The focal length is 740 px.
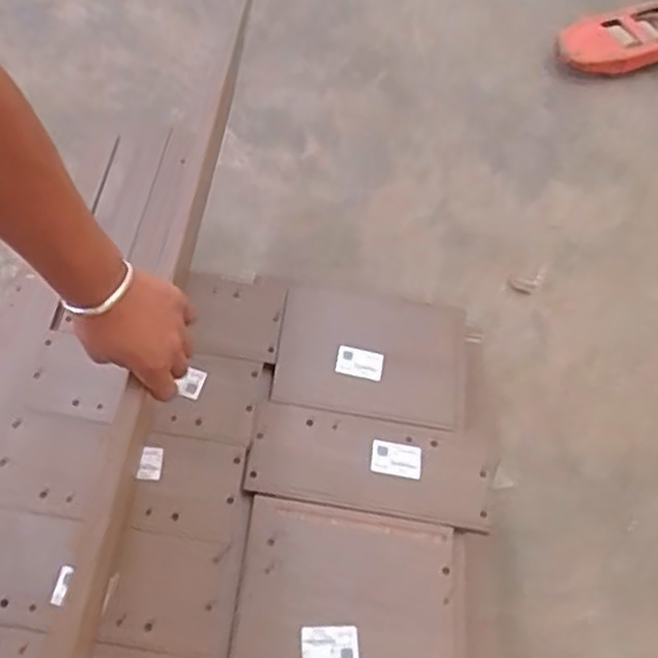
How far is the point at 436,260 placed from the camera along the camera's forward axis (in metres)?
1.363

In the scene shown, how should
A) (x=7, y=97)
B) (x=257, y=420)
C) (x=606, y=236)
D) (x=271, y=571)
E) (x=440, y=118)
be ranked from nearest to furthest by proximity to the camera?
(x=7, y=97) → (x=271, y=571) → (x=257, y=420) → (x=606, y=236) → (x=440, y=118)

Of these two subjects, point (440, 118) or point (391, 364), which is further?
point (440, 118)

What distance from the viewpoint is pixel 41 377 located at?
0.944 m

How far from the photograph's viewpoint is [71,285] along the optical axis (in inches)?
21.68

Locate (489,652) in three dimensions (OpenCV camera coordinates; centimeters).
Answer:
(18.1, 36.7, 91.9)

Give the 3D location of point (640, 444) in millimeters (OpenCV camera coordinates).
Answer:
(523, 189, 1345)

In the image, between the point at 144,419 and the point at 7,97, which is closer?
the point at 7,97

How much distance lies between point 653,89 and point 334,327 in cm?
119.4

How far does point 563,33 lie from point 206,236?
38.04 inches

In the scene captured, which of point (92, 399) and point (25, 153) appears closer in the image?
point (25, 153)

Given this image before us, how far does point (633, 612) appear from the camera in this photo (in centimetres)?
113.8

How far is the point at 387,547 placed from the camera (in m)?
0.898

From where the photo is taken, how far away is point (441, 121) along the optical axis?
168.2cm

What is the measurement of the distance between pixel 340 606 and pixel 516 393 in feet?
1.875

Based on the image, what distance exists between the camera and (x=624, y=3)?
1.809 meters

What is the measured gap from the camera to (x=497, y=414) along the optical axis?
1.287m

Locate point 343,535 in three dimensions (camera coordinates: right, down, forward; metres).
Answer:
(0.014, 0.238, 0.902)

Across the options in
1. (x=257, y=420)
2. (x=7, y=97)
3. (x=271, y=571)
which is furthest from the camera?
(x=257, y=420)

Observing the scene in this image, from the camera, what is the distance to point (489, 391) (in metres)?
1.302

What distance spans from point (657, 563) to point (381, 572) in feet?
1.618

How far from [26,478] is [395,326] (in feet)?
1.711

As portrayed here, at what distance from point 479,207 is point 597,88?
1.459 ft
